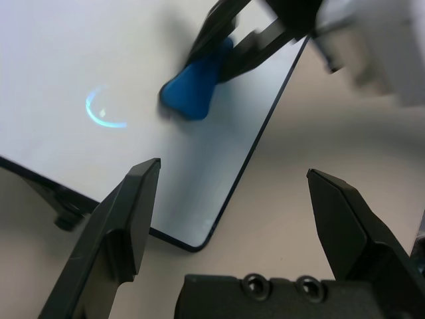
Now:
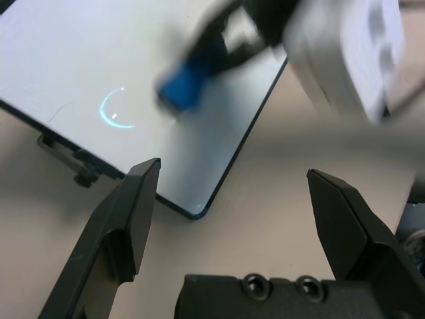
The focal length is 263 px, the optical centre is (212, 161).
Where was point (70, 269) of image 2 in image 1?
on the gripper
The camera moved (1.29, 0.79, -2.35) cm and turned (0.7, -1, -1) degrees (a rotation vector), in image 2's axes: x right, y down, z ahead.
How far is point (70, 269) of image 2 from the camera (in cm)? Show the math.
Match in image 1: it moves with the camera, so can't triangulate
Depth ≈ 6.4 cm
